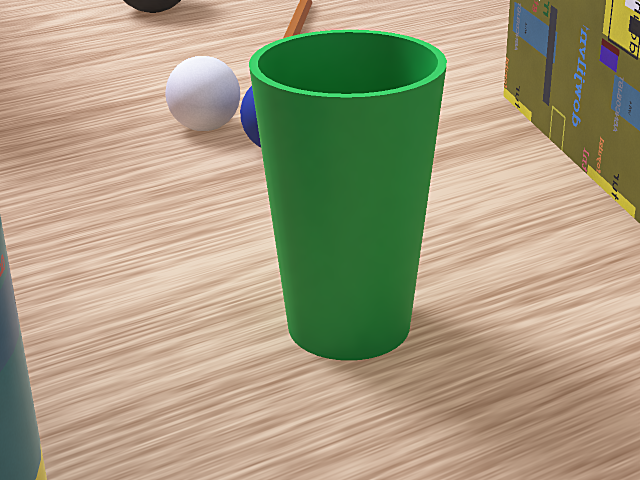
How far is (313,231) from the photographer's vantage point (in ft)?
1.241

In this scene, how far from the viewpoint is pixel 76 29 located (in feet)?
2.474

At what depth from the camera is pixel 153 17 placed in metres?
0.775

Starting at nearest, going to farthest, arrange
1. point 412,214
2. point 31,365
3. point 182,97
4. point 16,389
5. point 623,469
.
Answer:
point 16,389 → point 623,469 → point 412,214 → point 31,365 → point 182,97

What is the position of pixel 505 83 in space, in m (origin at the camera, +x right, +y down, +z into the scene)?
(0.105, -0.089, 0.626)

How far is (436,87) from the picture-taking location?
0.363m

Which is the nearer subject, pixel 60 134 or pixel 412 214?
pixel 412 214

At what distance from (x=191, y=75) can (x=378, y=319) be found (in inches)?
8.86

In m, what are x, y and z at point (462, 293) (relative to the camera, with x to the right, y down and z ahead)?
(0.058, 0.022, 0.447)

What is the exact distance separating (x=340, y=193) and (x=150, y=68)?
1.144 ft

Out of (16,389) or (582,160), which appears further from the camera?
(582,160)

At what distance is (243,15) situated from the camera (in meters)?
0.775

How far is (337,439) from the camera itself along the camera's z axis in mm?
368

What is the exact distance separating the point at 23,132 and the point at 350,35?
10.29 inches

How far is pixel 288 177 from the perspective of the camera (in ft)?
1.221

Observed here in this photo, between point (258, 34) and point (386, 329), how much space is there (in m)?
0.381

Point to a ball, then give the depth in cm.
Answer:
(202,93), 57.1 cm

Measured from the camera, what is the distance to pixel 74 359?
411mm
